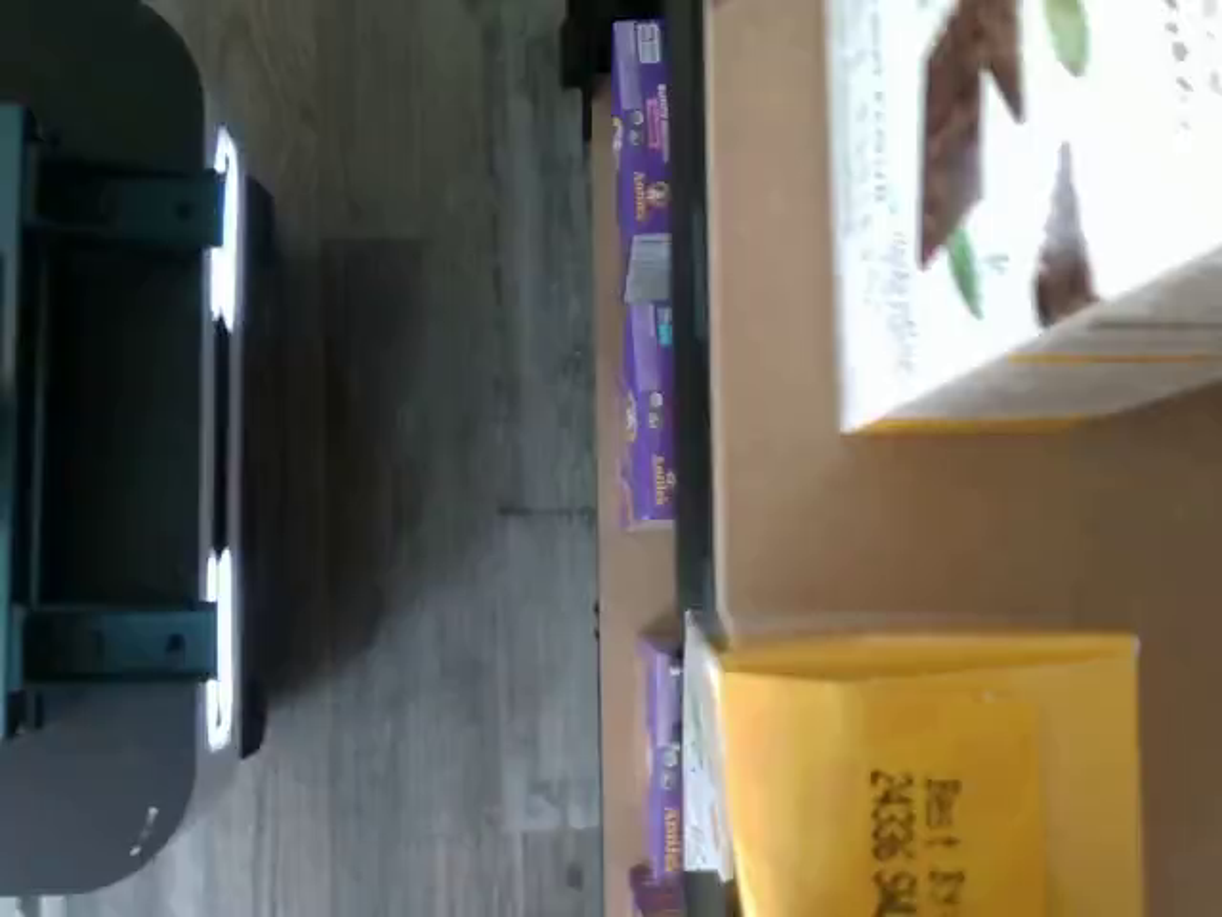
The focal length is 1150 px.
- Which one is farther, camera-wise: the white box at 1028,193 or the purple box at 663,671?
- The purple box.
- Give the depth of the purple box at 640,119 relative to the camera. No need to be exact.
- 733 mm.
